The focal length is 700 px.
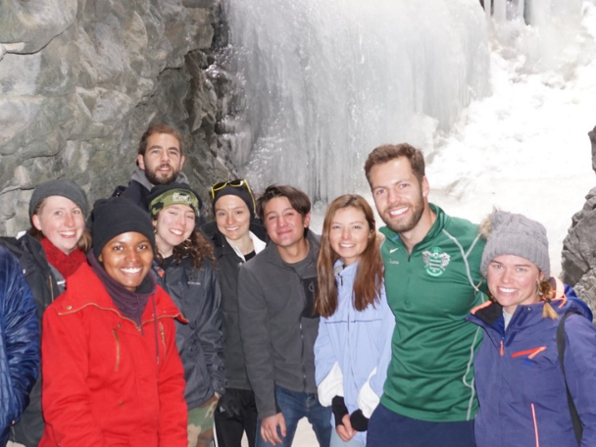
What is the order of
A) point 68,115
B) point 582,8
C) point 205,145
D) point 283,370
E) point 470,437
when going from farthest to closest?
1. point 582,8
2. point 205,145
3. point 68,115
4. point 283,370
5. point 470,437

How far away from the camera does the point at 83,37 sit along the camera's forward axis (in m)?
4.72

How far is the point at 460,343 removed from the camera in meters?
2.75

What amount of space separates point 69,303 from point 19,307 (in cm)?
32

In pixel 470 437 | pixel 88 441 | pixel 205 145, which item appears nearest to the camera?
pixel 88 441

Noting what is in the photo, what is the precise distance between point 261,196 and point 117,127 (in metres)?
2.36

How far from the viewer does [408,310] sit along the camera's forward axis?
280 cm

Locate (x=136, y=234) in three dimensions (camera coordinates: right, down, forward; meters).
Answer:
(-0.59, 0.04, 2.52)

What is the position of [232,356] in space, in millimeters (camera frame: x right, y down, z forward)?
(-315, 636, 3348)

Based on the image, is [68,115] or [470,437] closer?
[470,437]

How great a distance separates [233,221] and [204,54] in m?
7.39

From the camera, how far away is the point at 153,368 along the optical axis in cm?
253

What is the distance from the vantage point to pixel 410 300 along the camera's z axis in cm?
278

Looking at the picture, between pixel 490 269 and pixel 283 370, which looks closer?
pixel 490 269

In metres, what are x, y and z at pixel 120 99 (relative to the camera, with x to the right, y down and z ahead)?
(-1.34, -0.93, 5.21)

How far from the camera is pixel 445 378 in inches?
107

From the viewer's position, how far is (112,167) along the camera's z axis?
5734mm

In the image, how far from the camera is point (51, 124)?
4287 millimetres

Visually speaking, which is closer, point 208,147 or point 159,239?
point 159,239

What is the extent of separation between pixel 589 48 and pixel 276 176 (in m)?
7.52

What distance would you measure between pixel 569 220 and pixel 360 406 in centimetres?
1043

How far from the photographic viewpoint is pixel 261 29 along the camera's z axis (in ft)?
38.0

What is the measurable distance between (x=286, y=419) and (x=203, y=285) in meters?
0.76
